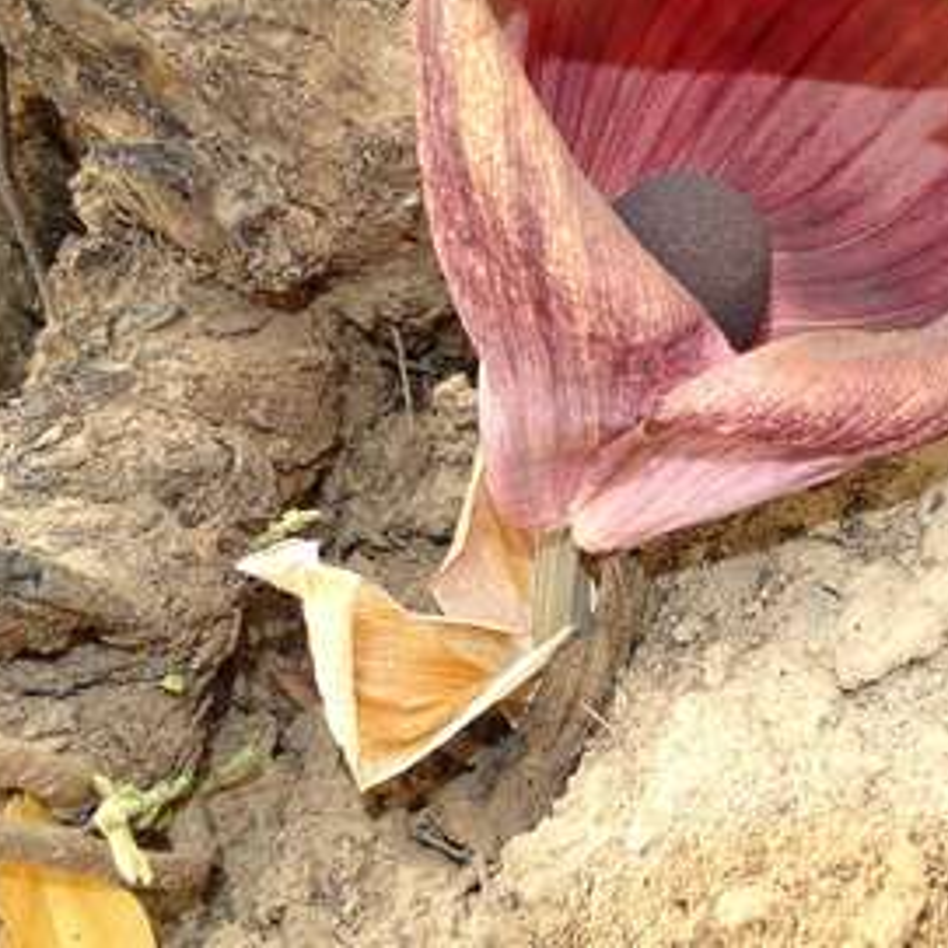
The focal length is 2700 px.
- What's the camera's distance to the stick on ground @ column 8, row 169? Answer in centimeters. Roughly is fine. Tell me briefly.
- The camera is separated from the stick on ground @ column 8, row 169 by 77 centimetres.
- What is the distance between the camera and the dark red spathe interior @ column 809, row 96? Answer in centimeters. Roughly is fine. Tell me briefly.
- The camera is separated from the dark red spathe interior @ column 809, row 96 by 63 centimetres.
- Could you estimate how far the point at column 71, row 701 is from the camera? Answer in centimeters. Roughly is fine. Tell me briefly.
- The distance between the lens and the point at column 71, row 701 is 63 centimetres.
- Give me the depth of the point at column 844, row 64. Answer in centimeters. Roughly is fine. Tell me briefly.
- The point at column 844, row 64 has a depth from the camera of 62 centimetres.
